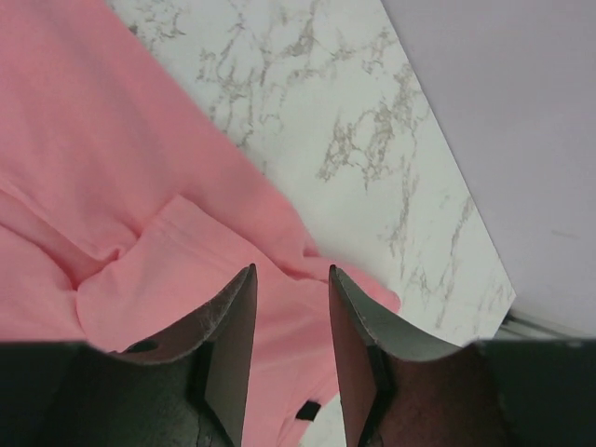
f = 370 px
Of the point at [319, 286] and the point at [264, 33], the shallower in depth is the point at [264, 33].
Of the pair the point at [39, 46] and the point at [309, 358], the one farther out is the point at [309, 358].
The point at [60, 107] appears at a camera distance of 180 millimeters.
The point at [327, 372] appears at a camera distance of 314 millimeters.
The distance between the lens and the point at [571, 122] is 265 millimeters.
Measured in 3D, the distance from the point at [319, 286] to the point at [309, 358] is 67 millimeters.
